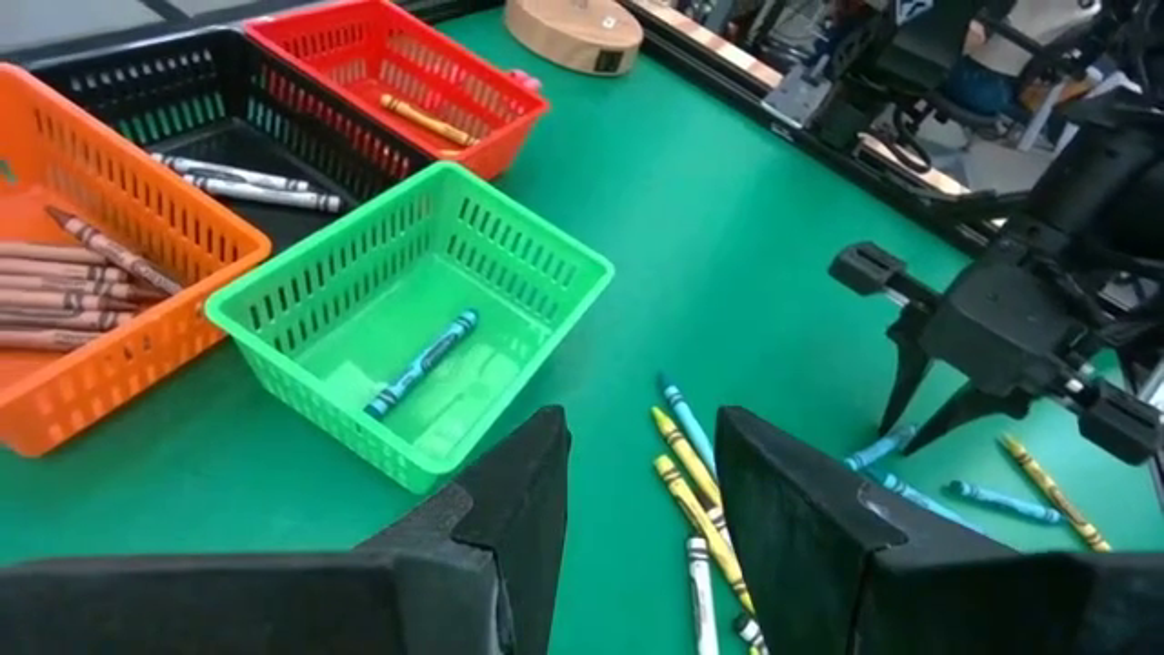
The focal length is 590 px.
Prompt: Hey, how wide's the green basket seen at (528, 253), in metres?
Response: Something like 0.114 m.

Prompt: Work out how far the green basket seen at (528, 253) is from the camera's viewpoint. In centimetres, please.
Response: The depth is 32.4 cm.

